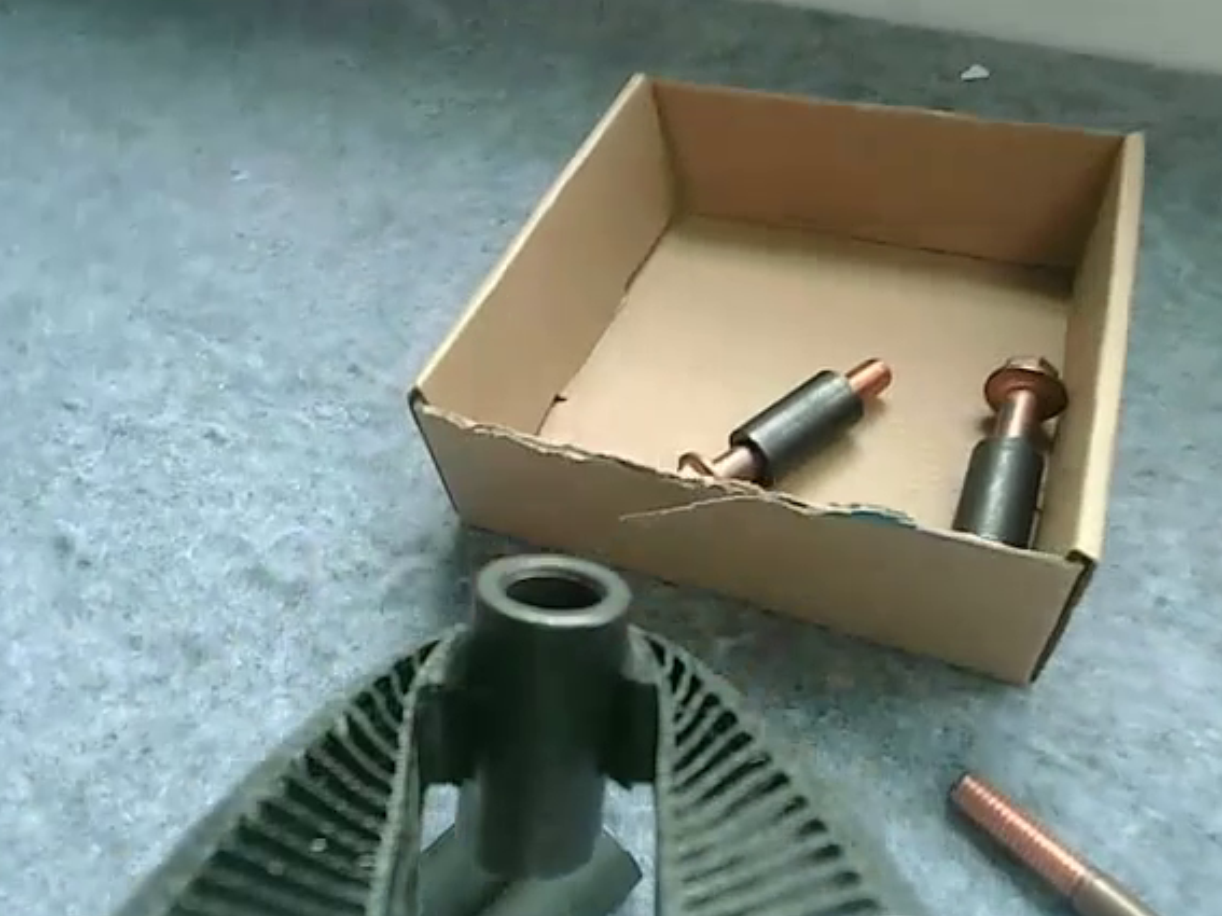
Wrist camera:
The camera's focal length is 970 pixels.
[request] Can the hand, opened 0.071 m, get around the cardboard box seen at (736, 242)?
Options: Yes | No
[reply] No
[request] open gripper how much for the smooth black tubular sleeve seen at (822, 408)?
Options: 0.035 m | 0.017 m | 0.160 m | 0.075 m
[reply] 0.017 m
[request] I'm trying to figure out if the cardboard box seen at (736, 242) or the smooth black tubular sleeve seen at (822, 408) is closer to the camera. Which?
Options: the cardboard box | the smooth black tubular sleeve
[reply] the smooth black tubular sleeve
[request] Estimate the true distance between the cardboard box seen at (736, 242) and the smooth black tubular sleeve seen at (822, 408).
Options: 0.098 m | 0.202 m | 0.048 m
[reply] 0.098 m
